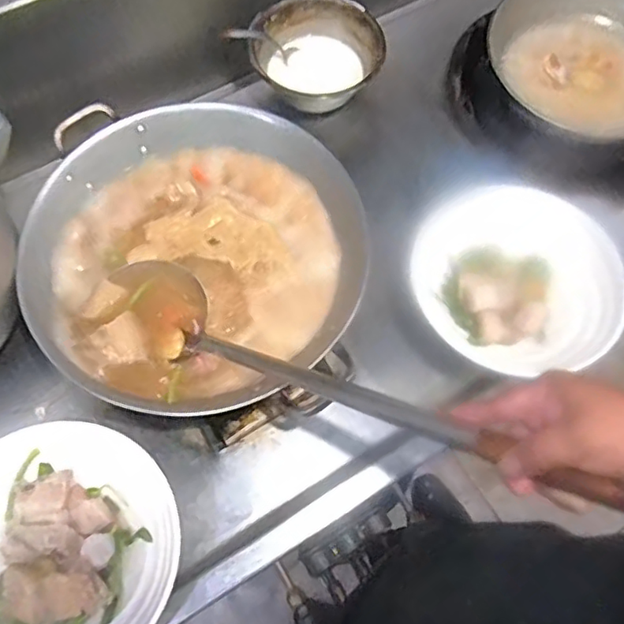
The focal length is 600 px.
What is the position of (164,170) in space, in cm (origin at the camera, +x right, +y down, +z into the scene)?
(-17.5, -16.9, 70.5)

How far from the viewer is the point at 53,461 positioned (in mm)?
577

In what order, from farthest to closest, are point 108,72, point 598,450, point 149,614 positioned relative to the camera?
point 108,72 > point 149,614 > point 598,450

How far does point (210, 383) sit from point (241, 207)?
0.706ft

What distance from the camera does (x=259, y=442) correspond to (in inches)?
25.44

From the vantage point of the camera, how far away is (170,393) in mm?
575

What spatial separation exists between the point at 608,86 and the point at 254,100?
493 millimetres

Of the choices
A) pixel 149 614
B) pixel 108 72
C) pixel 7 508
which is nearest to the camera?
pixel 149 614

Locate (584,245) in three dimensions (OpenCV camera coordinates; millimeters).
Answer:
(305, -74, 678)

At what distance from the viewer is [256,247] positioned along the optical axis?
2.197 feet

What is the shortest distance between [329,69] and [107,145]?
337 millimetres

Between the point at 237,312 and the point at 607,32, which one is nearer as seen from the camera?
the point at 237,312

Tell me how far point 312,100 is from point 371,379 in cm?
37.5

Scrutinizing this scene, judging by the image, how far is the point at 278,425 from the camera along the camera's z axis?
657 millimetres

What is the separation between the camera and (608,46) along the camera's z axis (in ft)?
2.819

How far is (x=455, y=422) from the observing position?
445 mm

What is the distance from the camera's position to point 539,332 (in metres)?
0.680

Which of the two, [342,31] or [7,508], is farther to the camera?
[342,31]

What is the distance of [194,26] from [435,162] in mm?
384

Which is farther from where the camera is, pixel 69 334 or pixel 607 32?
pixel 607 32

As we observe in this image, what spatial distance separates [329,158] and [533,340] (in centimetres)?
30.9

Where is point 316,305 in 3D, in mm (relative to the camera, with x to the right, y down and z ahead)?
(5, -7, 644)

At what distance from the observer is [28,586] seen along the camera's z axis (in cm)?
53.1
